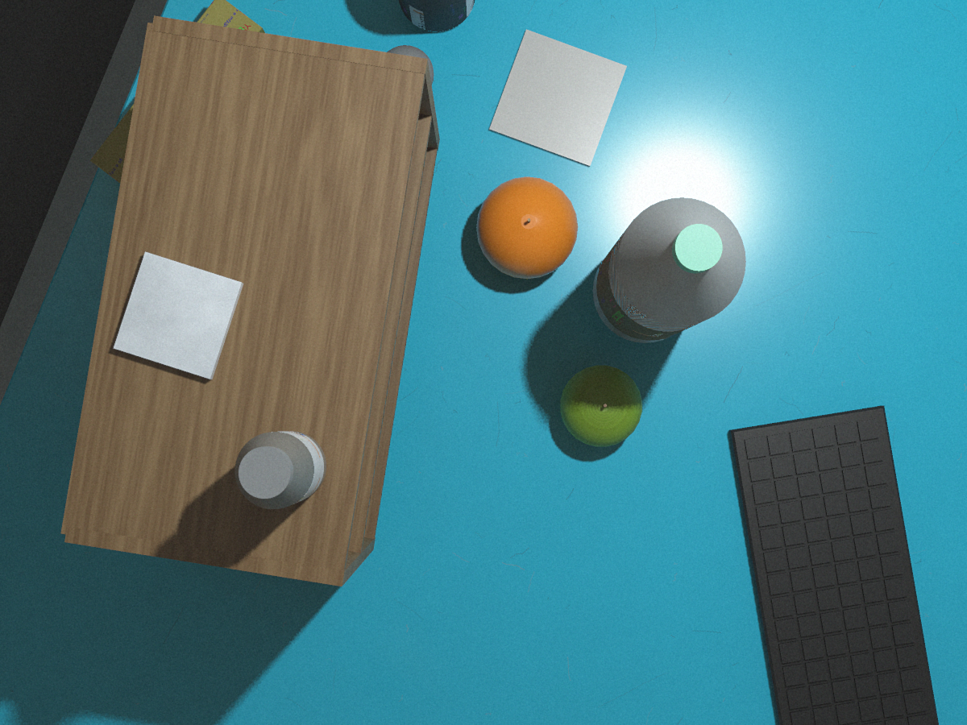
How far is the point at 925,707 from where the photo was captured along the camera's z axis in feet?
3.970

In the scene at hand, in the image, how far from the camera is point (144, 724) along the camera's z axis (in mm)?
1226

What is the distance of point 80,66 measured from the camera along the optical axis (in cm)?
194.9

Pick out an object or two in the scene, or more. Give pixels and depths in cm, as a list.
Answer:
- tile (178, 315): 95.6 cm

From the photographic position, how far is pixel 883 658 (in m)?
1.212

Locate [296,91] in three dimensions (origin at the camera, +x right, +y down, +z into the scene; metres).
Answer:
(-0.123, -0.179, 0.970)

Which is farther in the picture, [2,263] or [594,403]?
[2,263]

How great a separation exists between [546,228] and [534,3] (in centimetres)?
21.6

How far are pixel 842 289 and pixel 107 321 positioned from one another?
24.31 inches

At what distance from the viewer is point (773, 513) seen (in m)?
1.217

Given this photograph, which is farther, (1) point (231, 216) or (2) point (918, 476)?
(2) point (918, 476)

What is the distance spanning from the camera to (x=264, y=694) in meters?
1.227

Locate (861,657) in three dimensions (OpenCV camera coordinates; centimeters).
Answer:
(31.3, 24.4, 121.2)

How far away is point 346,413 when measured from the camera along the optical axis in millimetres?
961

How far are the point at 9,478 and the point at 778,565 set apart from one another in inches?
25.50

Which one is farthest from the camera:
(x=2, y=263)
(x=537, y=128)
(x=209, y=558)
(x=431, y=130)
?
(x=2, y=263)

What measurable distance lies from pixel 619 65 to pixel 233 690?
24.37 inches

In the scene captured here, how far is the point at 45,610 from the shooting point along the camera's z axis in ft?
4.035
